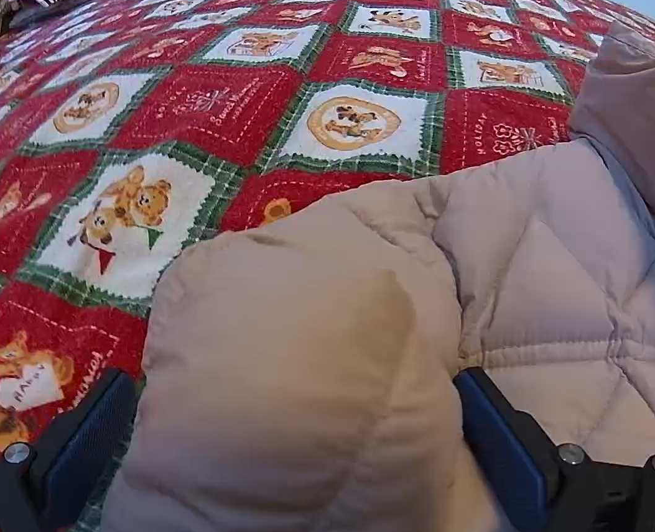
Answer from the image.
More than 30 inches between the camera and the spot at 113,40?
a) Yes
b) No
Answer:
b
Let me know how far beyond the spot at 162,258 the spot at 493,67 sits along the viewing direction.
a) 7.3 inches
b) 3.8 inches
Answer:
b
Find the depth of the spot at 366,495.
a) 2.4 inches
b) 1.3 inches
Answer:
a
